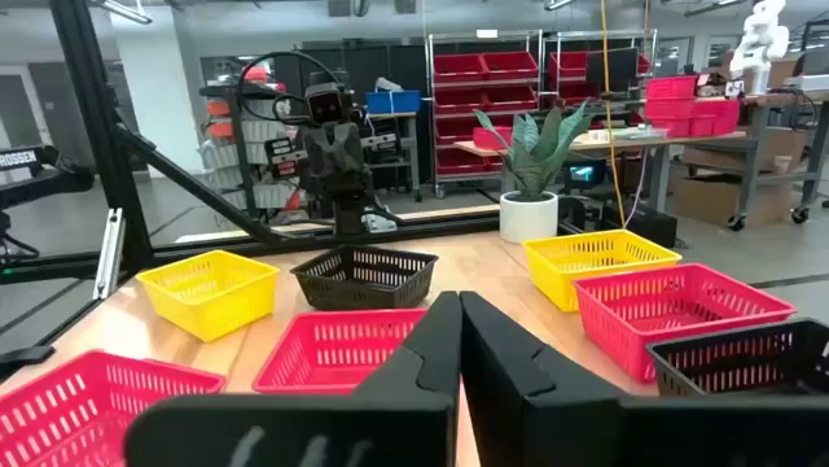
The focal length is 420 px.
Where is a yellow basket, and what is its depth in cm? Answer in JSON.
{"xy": [216, 299], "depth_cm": 45.1}
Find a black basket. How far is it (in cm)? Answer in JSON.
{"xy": [355, 270], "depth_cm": 59.3}
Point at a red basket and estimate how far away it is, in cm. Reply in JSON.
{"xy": [654, 305], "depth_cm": 44.8}
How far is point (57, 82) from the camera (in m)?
4.377
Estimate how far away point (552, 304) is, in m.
0.502
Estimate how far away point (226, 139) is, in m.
2.490
